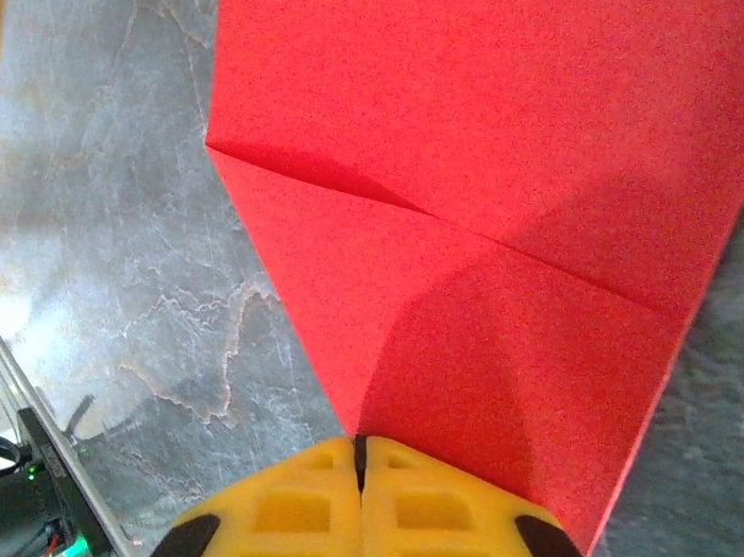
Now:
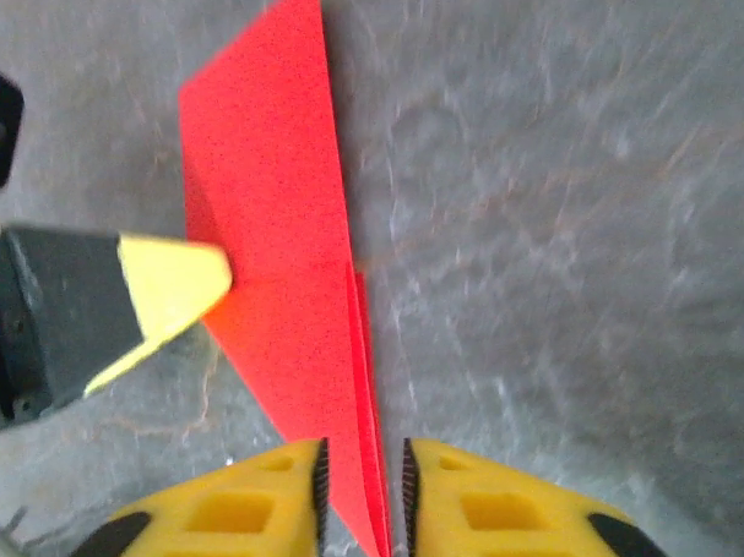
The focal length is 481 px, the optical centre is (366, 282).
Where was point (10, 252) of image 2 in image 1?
out of view
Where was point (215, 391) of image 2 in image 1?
[238, 379]
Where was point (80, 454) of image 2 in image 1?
[107, 391]
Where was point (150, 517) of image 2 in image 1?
on the gripper
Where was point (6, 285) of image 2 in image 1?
out of view
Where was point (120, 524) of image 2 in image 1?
on the gripper
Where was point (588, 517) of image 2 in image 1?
on the gripper
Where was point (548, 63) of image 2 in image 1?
out of view
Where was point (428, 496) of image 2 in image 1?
on the gripper
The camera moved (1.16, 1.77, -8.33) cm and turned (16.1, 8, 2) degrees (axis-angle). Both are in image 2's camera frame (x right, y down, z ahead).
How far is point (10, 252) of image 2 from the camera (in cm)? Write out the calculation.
Same point in image 1: out of view, so can't triangulate
Estimated depth ≈ 15.1 cm
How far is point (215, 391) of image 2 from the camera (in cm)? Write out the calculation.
Same point in image 1: (238, 379)
Lens distortion: small
Without the rotation = (238, 379) rotated by (-16.1, -8, -2) degrees = (150, 549)
Parallax in y = 549 − 391 = 158 px
Pixels from centre = 549 − 282 = 267 px
Depth = (focal length × move down − pixels from centre × move ahead) ÷ parallax = (481 × 1.77 − 267 × (-8.33)) ÷ 158 = (851.37 − (-2224.11)) ÷ 158 = 3075.48 ÷ 158 = 19.5 cm
